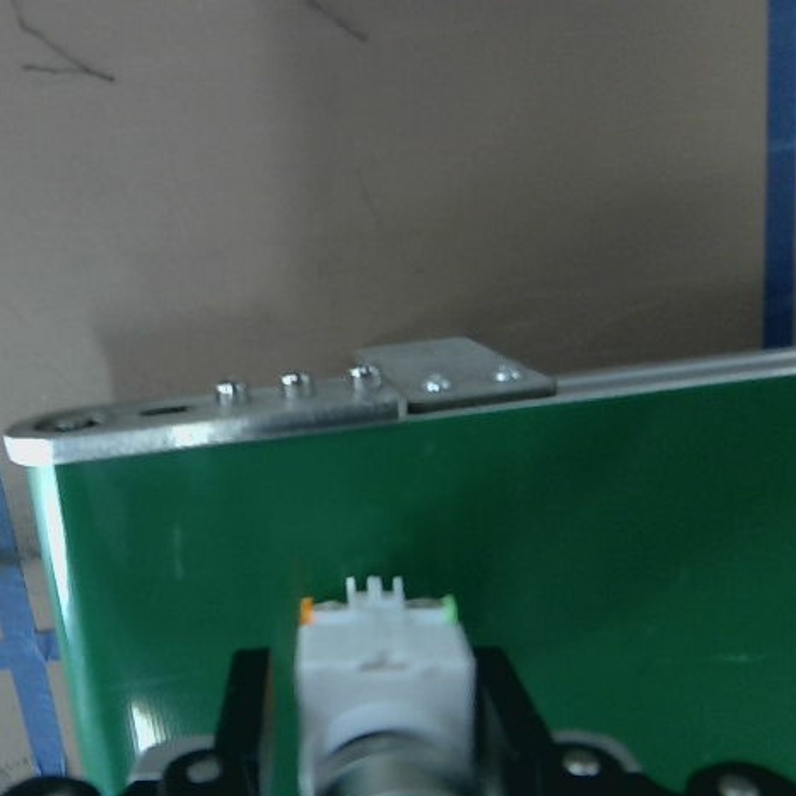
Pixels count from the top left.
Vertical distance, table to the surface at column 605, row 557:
6.8 cm
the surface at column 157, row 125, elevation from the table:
0.0 cm
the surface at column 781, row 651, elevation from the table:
6.8 cm
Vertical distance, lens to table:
22.8 cm
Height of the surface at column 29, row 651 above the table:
0.0 cm
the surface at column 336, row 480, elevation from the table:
7.0 cm
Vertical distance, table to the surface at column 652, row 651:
6.8 cm
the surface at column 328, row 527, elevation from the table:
6.9 cm
